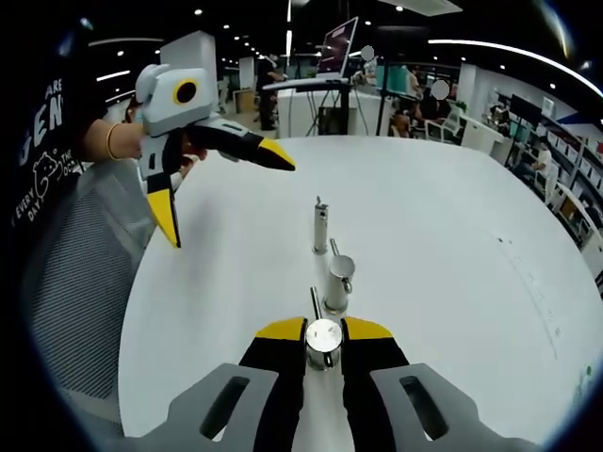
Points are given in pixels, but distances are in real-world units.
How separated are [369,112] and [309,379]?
205.0cm

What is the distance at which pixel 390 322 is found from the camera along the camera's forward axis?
0.547ft

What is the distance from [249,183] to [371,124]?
71.60 inches

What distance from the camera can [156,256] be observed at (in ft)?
0.71

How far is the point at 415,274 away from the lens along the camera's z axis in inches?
8.09

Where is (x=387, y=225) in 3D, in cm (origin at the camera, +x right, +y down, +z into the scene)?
(10.2, -0.6, 26.6)

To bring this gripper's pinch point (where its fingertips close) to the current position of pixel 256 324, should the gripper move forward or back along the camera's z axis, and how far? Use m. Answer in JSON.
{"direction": "forward", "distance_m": 0.041}

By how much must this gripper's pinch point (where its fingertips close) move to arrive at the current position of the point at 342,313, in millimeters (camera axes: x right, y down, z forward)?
(22, 17, 51)

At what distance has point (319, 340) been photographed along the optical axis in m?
0.09

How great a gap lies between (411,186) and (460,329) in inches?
10.78

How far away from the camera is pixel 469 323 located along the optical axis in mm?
152

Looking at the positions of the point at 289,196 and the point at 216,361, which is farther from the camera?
the point at 289,196

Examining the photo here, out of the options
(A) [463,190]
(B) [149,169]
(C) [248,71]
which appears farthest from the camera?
(C) [248,71]

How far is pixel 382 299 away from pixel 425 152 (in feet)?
1.70

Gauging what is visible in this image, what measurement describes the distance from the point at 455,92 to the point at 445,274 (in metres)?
5.86

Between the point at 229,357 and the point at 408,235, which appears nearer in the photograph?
the point at 229,357

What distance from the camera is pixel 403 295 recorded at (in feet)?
0.62

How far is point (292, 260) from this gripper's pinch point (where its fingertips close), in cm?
10.5

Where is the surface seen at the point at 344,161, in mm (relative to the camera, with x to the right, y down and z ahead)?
(65, -148, 412)

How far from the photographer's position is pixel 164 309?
0.16m

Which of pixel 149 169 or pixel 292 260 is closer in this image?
pixel 149 169

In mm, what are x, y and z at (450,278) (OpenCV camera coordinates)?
(167, 60, 198)

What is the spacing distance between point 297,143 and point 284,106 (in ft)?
4.97

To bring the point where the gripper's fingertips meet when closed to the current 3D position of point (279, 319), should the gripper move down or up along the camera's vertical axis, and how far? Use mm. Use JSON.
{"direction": "down", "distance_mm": 22}

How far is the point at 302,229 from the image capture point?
25.9 centimetres

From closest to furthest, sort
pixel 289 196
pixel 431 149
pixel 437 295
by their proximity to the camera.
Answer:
pixel 437 295 → pixel 289 196 → pixel 431 149

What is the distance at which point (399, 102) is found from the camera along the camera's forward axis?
2096 millimetres
